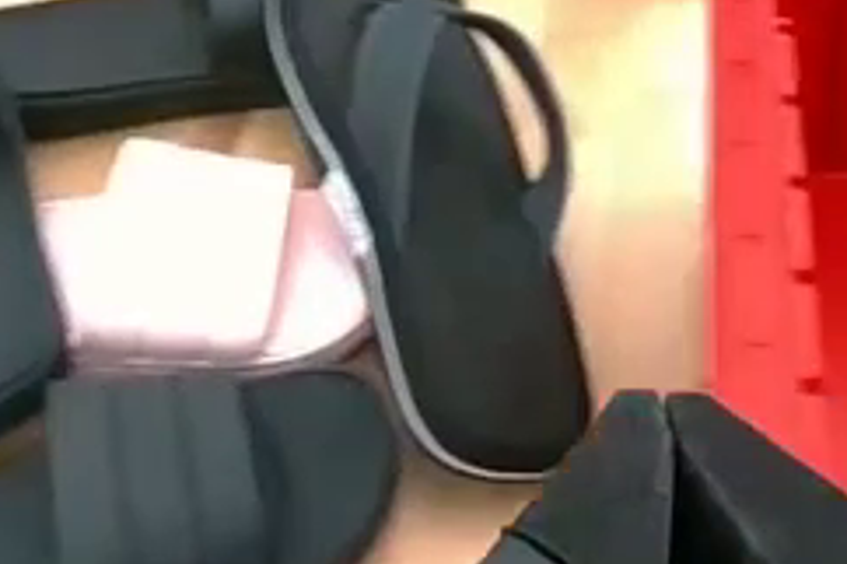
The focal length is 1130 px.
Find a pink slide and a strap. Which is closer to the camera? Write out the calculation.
Pink slide: pixel (204, 267), depth: about 45.9 cm
Strap: pixel (159, 485), depth: about 38.1 cm
Compare the depths: 38.1 < 45.9
Closer: strap
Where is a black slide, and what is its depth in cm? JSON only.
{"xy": [134, 548], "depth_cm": 36.8}
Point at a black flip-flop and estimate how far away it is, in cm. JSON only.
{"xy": [383, 71], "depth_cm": 47.8}
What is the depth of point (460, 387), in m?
0.428
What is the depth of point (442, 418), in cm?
41.9
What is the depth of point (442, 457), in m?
0.414
